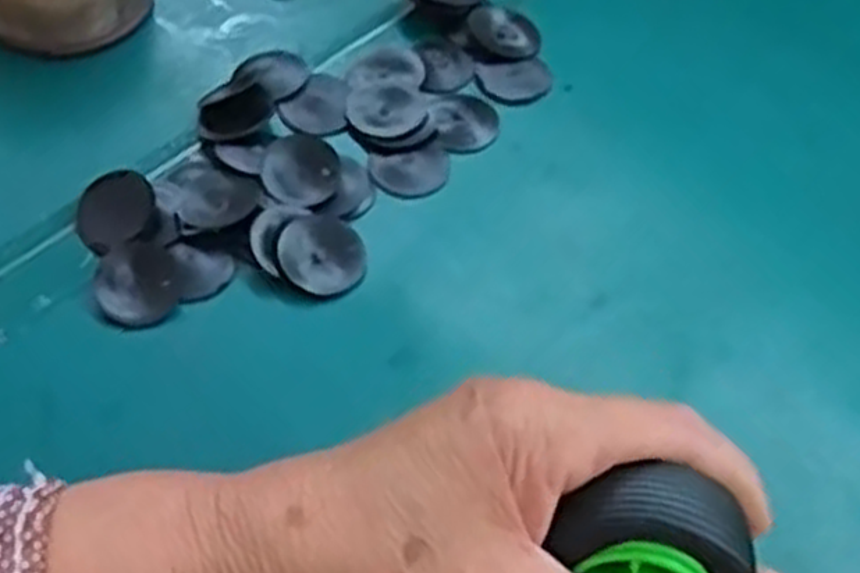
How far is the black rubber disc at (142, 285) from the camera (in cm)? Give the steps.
Opposite edges: (138, 240), (138, 329)
Actual span ~ 2.8 cm
Span in pixels = 329 - 240 = 89 px
Focal length ~ 1080 px
Depth = focal length * actual span / span in pixels = 1080 * 2.8 / 89 = 34.0 cm
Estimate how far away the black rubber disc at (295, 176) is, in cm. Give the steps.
Opposite edges: (260, 171), (340, 171)
Actual span ~ 2.7 cm
Span in pixels = 340 - 260 = 80 px
Depth = focal length * actual span / span in pixels = 1080 * 2.7 / 80 = 36.5 cm
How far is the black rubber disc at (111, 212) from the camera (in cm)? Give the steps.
Opposite edges: (113, 171), (113, 250)
Actual span ~ 2.6 cm
Span in pixels = 250 - 171 = 79 px
Depth = focal length * actual span / span in pixels = 1080 * 2.6 / 79 = 35.5 cm
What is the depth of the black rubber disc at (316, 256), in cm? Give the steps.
Opposite edges: (275, 256), (367, 256)
Actual span ~ 3.0 cm
Span in pixels = 367 - 275 = 92 px
Depth = focal length * actual span / span in pixels = 1080 * 3.0 / 92 = 35.2 cm
